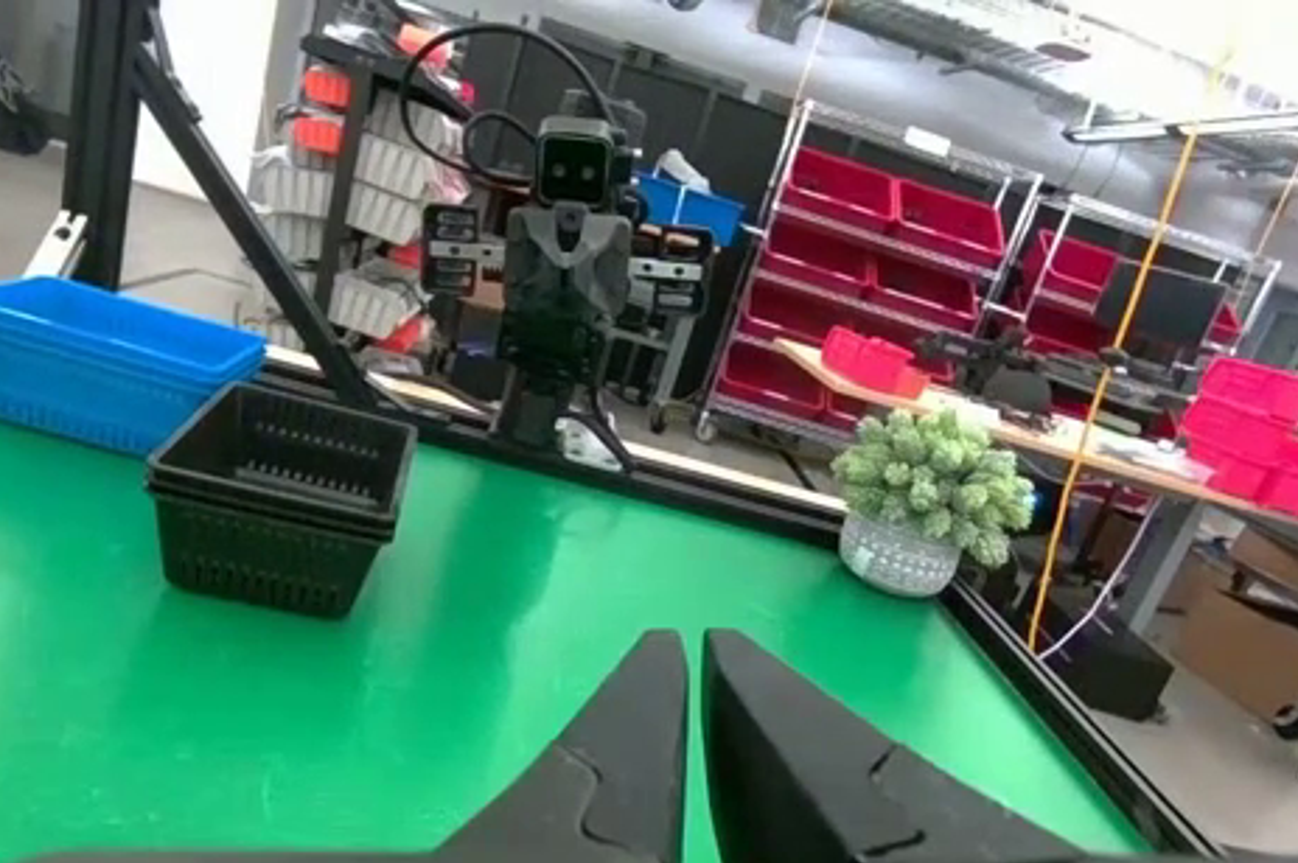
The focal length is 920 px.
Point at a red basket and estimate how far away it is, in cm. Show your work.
Location: (842, 191)
Opposite edges: (792, 173), (896, 208)
Size in pixels = √((896 - 792)² + (208 - 173)²) = 110 px
True size ≈ 45.9 cm
Distance from the camera = focal length · true size / size in pixels = 920 · 45.9 / 110 = 383.9 cm
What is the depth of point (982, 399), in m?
2.977
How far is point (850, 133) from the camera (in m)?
4.000
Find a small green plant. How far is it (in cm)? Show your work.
Location: (923, 474)
Opposite edges: (856, 443), (1030, 514)
Size in pixels = √((1030 - 856)² + (514 - 443)²) = 188 px
True size ≈ 13.4 cm
Distance from the camera = focal length · true size / size in pixels = 920 · 13.4 / 188 = 65.6 cm
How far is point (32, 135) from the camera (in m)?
0.708
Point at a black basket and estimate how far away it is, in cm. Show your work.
Location: (276, 530)
Opposite edges: (152, 472), (392, 528)
Size in pixels = √((392 - 152)² + (528 - 472)²) = 246 px
True size ≈ 10.5 cm
Distance from the camera = focal length · true size / size in pixels = 920 · 10.5 / 246 = 39.3 cm
